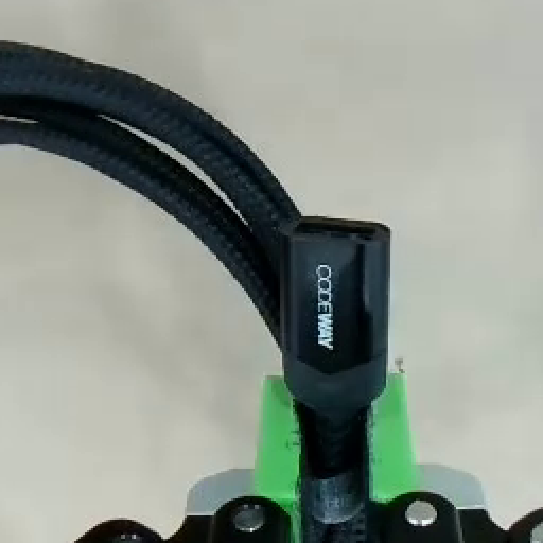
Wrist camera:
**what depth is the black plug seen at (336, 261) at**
Approximately 13 cm.

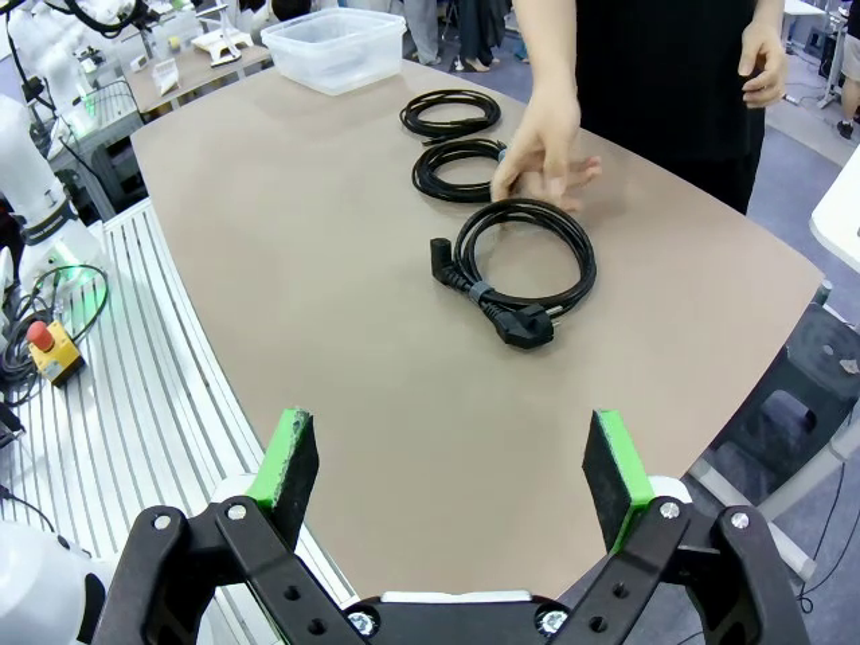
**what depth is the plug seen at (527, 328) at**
Approximately 41 cm.

